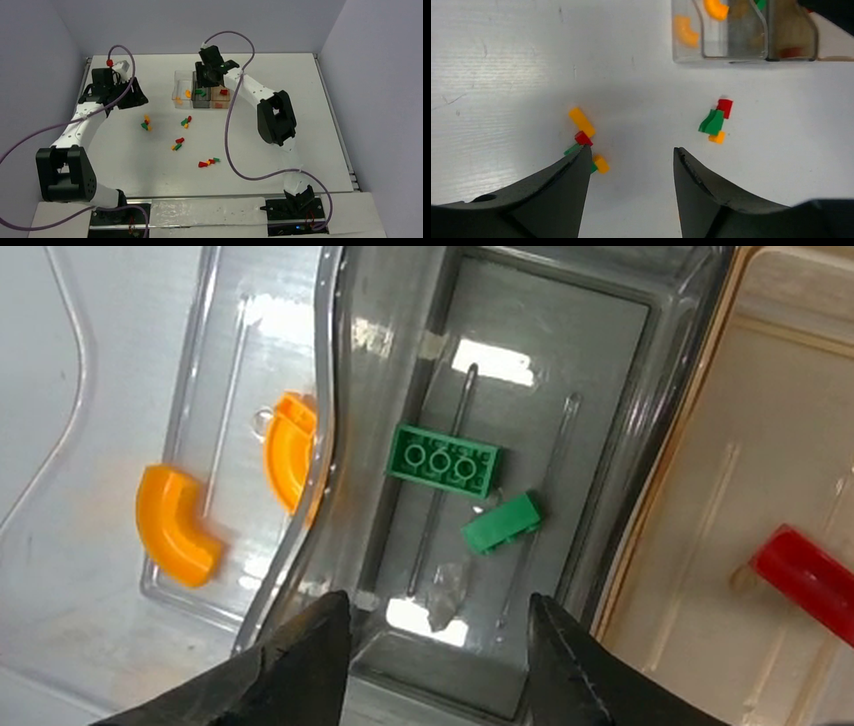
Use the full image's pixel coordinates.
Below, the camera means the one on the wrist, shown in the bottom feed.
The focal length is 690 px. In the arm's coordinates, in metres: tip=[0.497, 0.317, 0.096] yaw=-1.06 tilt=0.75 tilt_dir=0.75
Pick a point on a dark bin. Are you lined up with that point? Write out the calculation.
Dark bin: pixel (588, 318)
Spot straight below the gripper: (496, 551)
Error right in the image ~ 0.027 m
Error up in the image ~ 0.071 m
Image right, in the arm's axes = (cos(yaw), sin(yaw)) = (cos(-1.06), sin(-1.06)) = (0.489, -0.872)
Image up, in the arm's axes = (-sin(yaw), cos(yaw)) = (0.872, 0.489)
Move = error right * image right + error up * image up = 0.027 * (0.489, -0.872) + 0.071 * (0.872, 0.489) = (0.075, 0.011) m
Target = tip + move = (0.497, 0.317) + (0.075, 0.011) = (0.572, 0.328) m
Distance to move = sqrt(0.075**2 + 0.011**2) = 0.076 m
Lined up (within 0.02 m)? 0.076 >= 0.02, so no
